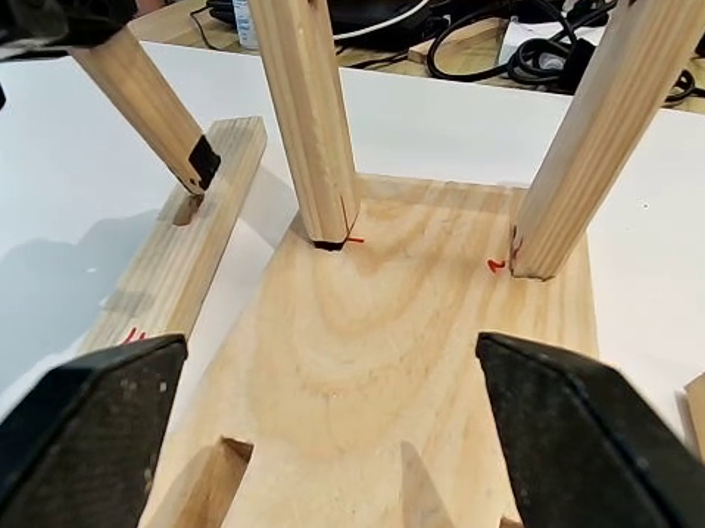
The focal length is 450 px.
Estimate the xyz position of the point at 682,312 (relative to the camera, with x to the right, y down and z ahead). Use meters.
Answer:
(0.146, 0.022, 0.205)

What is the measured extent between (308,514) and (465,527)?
0.044m

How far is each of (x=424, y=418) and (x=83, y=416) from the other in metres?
0.107

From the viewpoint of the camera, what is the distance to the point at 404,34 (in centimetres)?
48.3

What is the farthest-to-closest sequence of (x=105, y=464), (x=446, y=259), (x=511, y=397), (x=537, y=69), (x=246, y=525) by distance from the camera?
(x=537, y=69) > (x=446, y=259) > (x=246, y=525) > (x=511, y=397) > (x=105, y=464)

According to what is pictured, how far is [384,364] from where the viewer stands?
159 millimetres

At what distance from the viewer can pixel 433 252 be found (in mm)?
203

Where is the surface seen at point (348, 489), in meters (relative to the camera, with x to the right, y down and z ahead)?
(-0.001, 0.066, 0.125)

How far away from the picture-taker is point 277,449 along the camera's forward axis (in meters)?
0.135

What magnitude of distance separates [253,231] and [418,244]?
10.3cm

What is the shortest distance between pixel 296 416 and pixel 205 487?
0.035 m

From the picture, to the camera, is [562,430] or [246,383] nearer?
[562,430]

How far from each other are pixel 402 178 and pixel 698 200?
167 mm

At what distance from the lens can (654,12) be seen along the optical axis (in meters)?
0.139

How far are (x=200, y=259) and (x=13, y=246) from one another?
0.132 m

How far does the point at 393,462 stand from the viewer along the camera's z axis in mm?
131

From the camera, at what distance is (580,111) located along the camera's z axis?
169 mm

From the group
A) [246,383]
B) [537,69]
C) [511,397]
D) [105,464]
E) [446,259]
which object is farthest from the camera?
[537,69]

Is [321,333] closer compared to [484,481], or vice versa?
[484,481]

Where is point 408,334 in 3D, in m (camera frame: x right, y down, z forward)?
(0.021, 0.027, 0.168)

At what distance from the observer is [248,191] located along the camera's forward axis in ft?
0.955

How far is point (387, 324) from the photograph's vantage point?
17.3 cm

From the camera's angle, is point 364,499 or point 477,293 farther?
point 477,293
